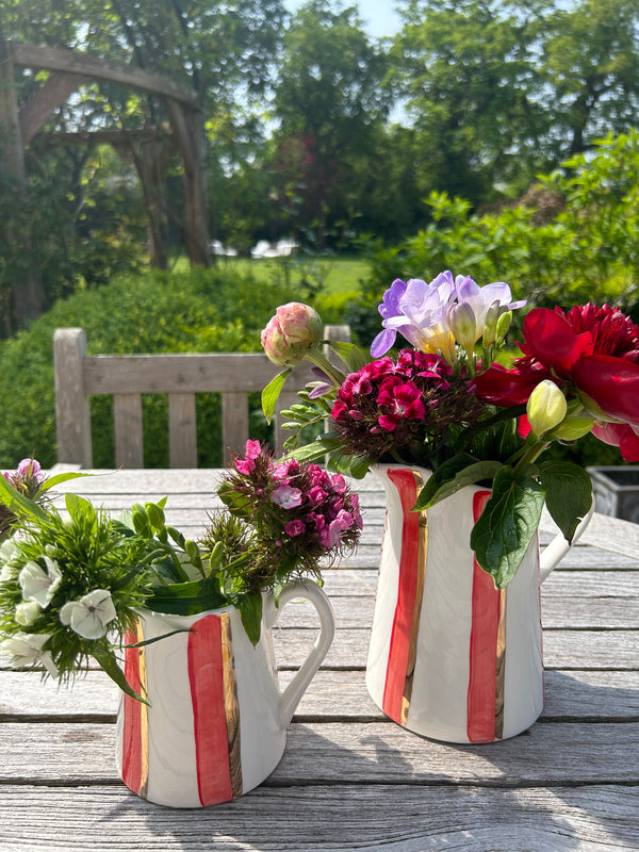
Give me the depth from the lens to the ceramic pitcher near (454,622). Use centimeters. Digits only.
81.8
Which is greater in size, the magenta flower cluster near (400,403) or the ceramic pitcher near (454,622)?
ceramic pitcher
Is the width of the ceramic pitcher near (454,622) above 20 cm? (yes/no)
No
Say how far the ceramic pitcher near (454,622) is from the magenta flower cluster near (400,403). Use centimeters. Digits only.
18.5
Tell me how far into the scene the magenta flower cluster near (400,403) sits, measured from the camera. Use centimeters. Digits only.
74.3
